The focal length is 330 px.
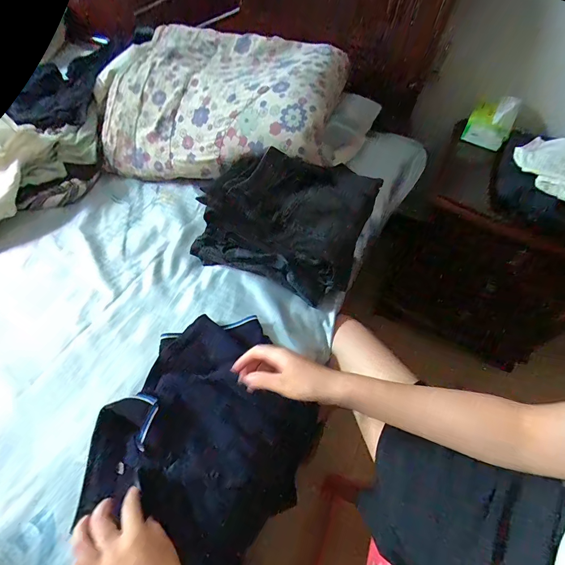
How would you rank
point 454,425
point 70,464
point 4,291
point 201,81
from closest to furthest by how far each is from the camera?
point 454,425 → point 70,464 → point 4,291 → point 201,81

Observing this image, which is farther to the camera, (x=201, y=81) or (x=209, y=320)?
(x=201, y=81)

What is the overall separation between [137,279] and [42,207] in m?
0.287

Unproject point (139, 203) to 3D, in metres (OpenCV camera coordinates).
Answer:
(-0.315, -0.173, 0.728)

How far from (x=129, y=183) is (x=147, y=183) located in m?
0.041

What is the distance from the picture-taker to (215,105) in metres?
0.680

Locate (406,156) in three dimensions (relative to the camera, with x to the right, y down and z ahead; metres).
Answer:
(0.357, -0.362, 0.952)

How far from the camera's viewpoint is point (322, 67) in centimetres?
69.3

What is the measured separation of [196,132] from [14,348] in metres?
0.516

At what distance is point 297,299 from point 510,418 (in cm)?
34.3

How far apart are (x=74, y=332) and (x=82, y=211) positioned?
288 mm

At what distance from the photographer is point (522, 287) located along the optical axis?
29.96 inches

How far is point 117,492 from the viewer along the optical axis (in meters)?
0.415

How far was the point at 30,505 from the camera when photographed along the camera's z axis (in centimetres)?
40.3

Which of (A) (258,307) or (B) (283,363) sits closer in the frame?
(B) (283,363)

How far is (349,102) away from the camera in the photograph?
2.853ft

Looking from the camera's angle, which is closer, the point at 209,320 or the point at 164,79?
the point at 209,320

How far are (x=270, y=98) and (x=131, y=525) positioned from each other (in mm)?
689

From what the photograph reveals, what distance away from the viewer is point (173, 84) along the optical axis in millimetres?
716

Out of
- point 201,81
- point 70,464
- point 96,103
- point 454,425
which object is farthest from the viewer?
point 96,103

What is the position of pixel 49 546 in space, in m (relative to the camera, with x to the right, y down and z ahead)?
(-0.270, 0.307, 0.384)

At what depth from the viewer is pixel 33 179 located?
0.676 metres

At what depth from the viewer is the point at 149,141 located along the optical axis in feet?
2.376
